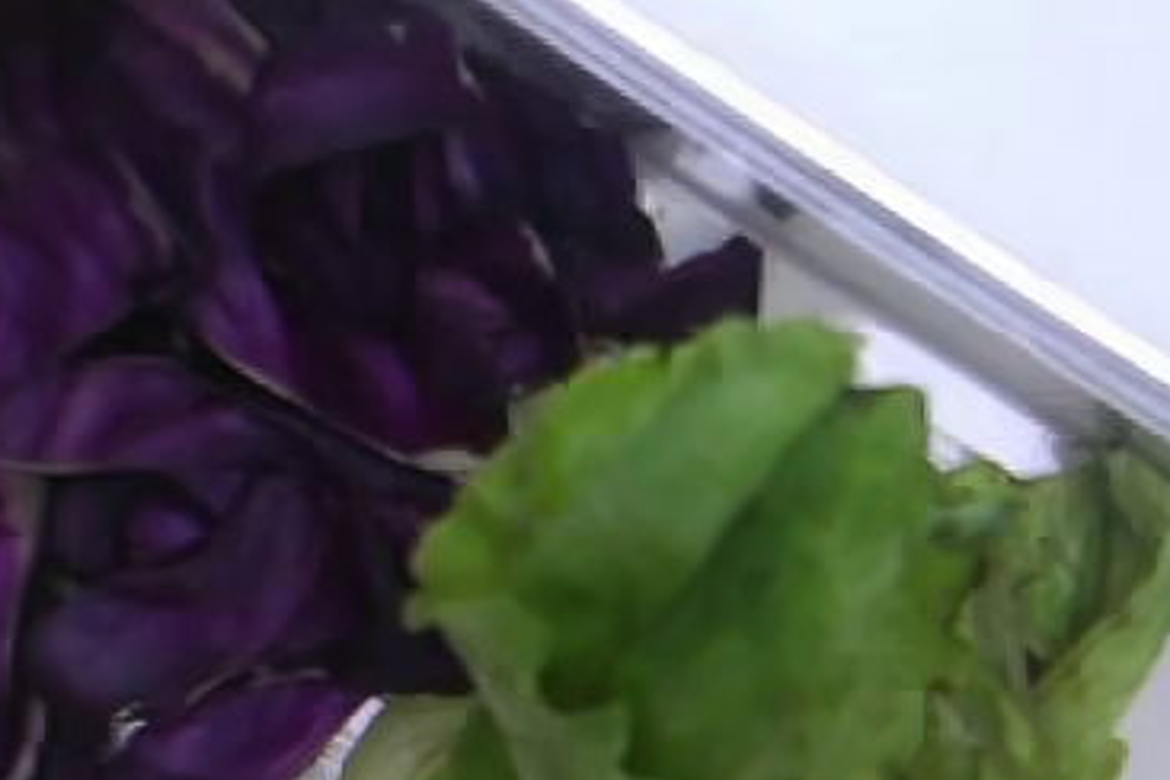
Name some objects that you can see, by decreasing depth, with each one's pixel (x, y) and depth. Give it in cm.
1. purple cabbage piece: [103, 525]; 19.6 cm
2. purple cabbage piece: [263, 589]; 19.3 cm
3. purple cabbage piece: [669, 305]; 18.6 cm
4. purple cabbage piece: [353, 91]; 17.3 cm

